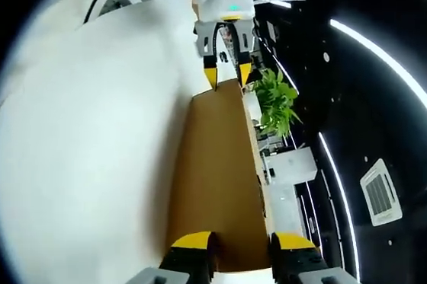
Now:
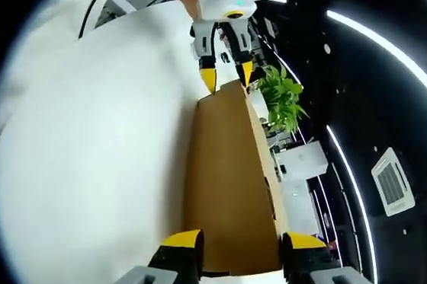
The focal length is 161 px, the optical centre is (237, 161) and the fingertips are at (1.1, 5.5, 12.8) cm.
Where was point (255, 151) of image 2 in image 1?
[249, 149]
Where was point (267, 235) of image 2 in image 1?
[257, 233]
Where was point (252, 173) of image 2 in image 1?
[245, 171]
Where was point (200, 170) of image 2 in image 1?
[188, 166]
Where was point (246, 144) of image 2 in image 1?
[241, 141]
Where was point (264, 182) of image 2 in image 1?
[257, 180]
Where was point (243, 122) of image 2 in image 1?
[239, 119]
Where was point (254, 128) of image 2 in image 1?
[248, 126]
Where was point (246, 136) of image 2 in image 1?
[241, 134]
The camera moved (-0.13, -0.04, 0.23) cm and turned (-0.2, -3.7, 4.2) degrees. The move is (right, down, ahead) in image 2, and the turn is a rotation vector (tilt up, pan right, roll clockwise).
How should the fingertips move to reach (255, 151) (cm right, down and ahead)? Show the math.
In image 1: (249, 149)
Lens distortion: small
With the camera's turn undone = (249, 149) rotated by (0.2, 3.7, -4.2) degrees = (259, 147)
Disparity in x = 259 - 255 = 4 px, too small to triangulate
Depth by eye ~ 16.1 cm
Right of the camera = (x - centre x) * depth / focal length = (255 - 237) * 16.1 / 161 = 1.8 cm
Down from the camera = (y - centre y) * depth / focal length = (151 - 161) * 16.1 / 161 = -1.0 cm
From the fingertips = (right, down, depth) - fingertips = (1.8, -1.0, 16.1) - (1.1, 5.5, 12.8) = (0.7, -6.5, 3.3) cm
Between the fingers? no
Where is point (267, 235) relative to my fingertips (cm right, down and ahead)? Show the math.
In image 1: (257, 233)
Lens distortion: small
With the camera's turn undone = (257, 233) rotated by (0.2, 3.7, -4.2) degrees = (273, 231)
Disparity in x = 273 - 267 = 6 px, too small to triangulate
Depth by eye ~ 11.1 cm
Right of the camera ~ 2.3 cm
Down from the camera ~ 5.6 cm
From the fingertips = (right, down, depth) - fingertips = (2.3, 5.6, 11.1) - (1.1, 5.5, 12.8) = (1.2, 0.1, -1.7) cm
Between the fingers? yes
